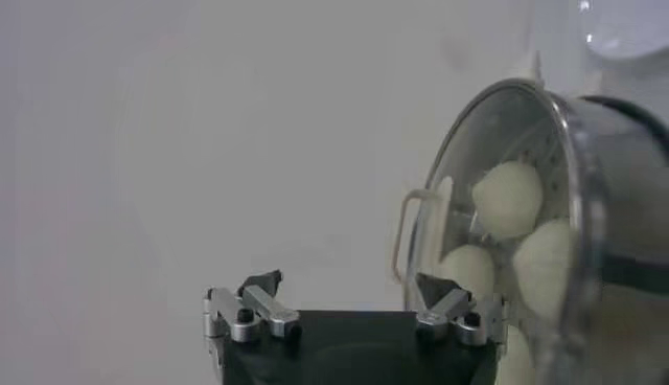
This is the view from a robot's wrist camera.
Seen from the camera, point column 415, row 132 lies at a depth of 638 mm.
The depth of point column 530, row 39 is 666 mm.
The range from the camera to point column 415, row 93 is 646 mm.
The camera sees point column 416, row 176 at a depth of 631 mm.
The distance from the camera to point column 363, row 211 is 640 mm.
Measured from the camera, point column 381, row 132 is 637 mm away.
